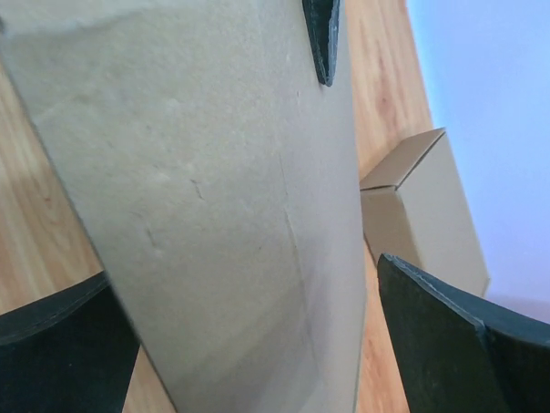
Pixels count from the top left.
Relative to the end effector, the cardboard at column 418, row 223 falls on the right.
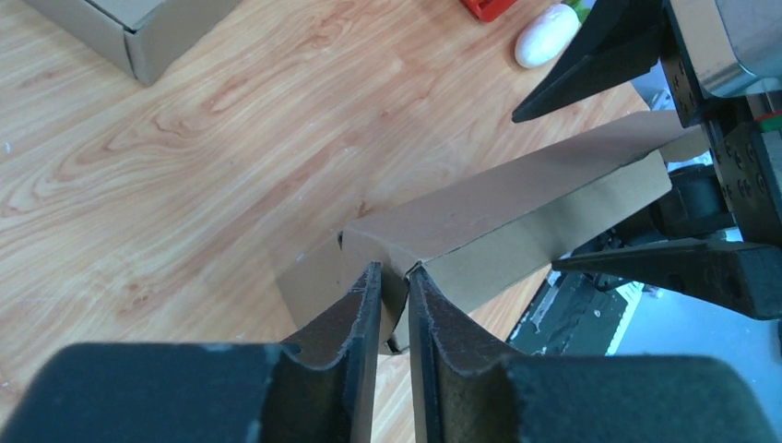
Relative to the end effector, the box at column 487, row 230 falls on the right.
